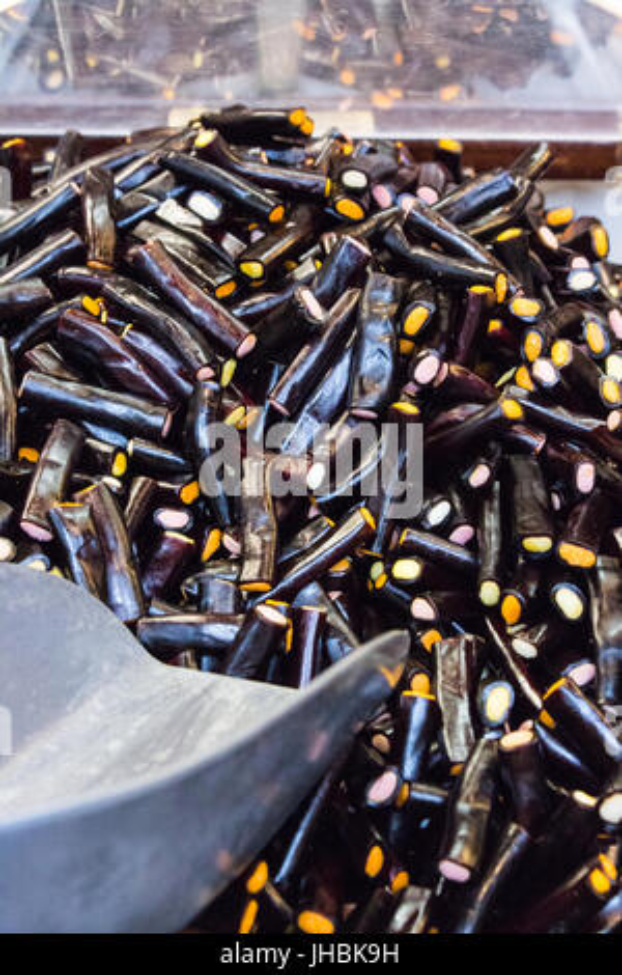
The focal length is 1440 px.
**Question:** Could you estimate how far the black licorice stick at [148, 316] is from the camera?
(A) 4.4 cm (B) 9.3 cm (C) 19.5 cm (D) 40.9 cm
**Answer:** (D)

**Question:** Please tell me whether the spot at pixel [432, 370] or the spot at pixel [610, 828] is farther from the camera.
(A) the spot at pixel [610, 828] (B) the spot at pixel [432, 370]
**Answer:** (B)

**Question:** What's the distance to the spot at pixel [343, 830] from the camera position?
(A) 12.1 cm (B) 33.4 cm (C) 20.1 cm
**Answer:** (B)

**Question:** What is the Euclidean distance between the black licorice stick at [148, 316] and the spot at pixel [612, 671]?
(A) 9.2 cm (B) 49.7 cm (C) 16.2 cm (D) 28.3 cm
**Answer:** (C)

**Question:** Is the spot at pixel [612, 671] less than 80 cm out from the lens?
(A) Yes (B) No
**Answer:** (A)

**Question:** how far apart the spot at pixel [432, 370] and the spot at pixel [343, 830]
(A) 9.2 cm (B) 13.0 cm
**Answer:** (B)

